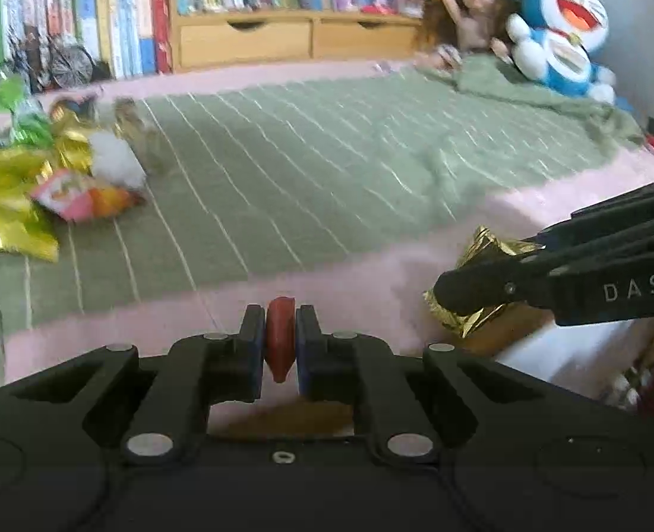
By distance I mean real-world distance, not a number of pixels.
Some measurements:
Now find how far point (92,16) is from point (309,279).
Roughly 59.0cm in a straight line.
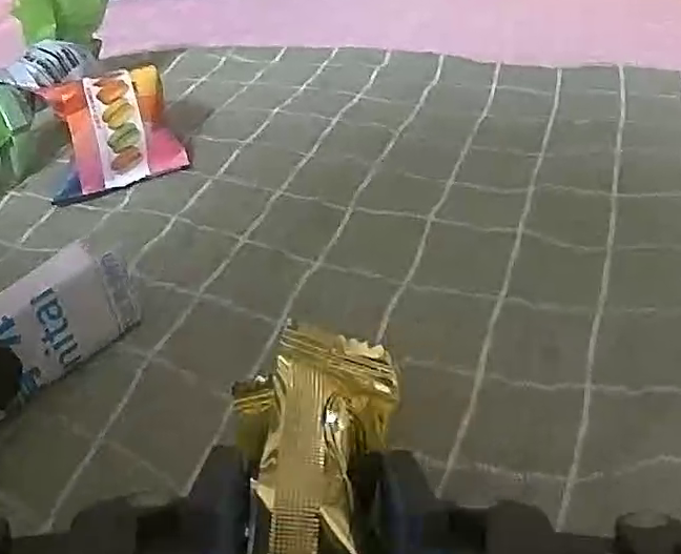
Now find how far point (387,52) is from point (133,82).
Roughly 14.8cm in a straight line.
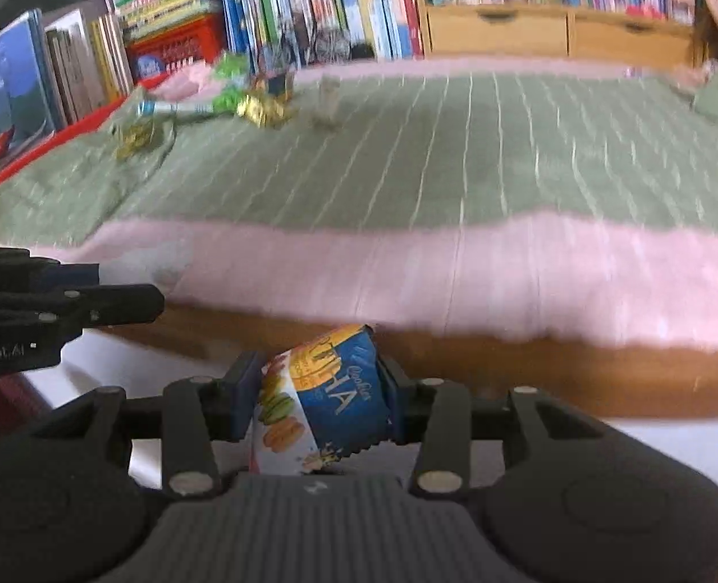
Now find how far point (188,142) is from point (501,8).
Roughly 51.5cm in a straight line.
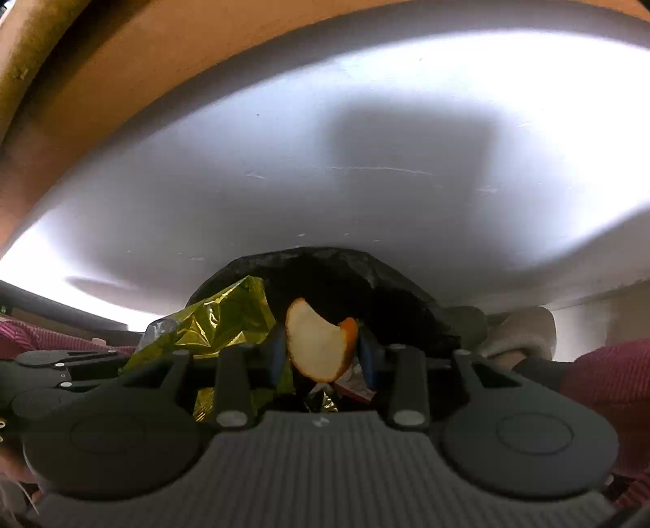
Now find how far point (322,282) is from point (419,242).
Roughly 8.3cm in a straight line.
